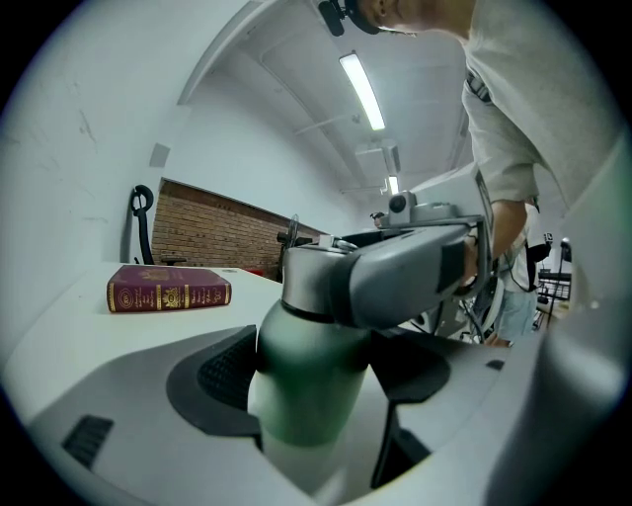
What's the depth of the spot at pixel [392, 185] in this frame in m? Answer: 3.54 metres
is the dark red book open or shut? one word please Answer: shut
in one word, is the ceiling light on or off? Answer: on
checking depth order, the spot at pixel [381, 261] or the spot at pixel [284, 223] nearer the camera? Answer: The spot at pixel [381, 261]
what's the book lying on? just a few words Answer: a white table
